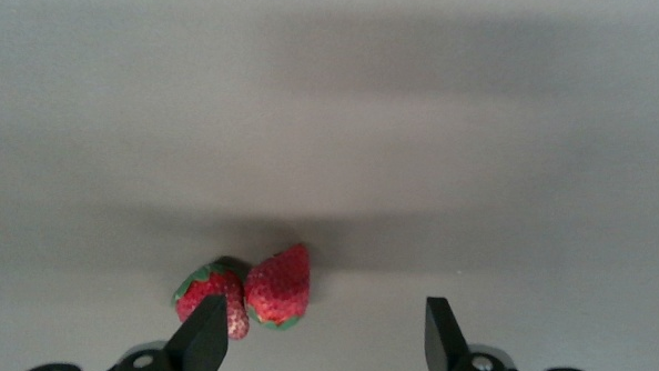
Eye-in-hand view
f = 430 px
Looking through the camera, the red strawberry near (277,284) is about 192 mm away.
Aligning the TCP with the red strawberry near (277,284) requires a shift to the left.
